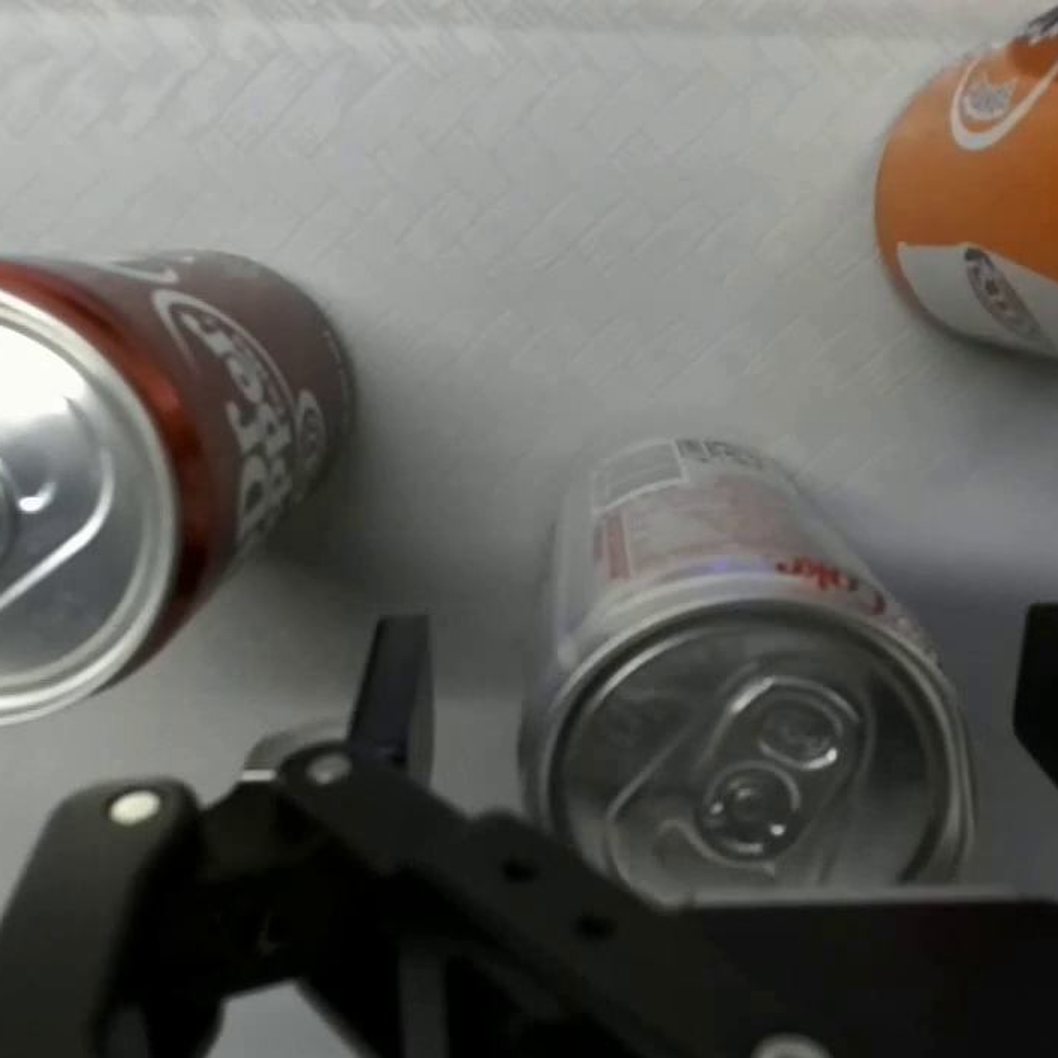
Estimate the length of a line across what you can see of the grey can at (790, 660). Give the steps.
Physical span ~ 4.8 cm
Endpoints: (534, 680), (934, 650)
Apparent span = sqrt((934 - 534)**2 + (680 - 650)**2) = 401 px
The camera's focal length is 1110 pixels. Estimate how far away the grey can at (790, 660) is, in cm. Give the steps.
Depth = focal length * physical span / apparent span = 1110 * 4.8 / 401 = 13.3 cm
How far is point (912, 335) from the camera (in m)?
0.221
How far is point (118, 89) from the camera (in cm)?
21.5
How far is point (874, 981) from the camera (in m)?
0.089
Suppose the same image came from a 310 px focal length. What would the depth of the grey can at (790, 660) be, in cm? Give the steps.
Depth = focal length * physical span / apparent span = 310 * 4.8 / 401 = 3.7 cm
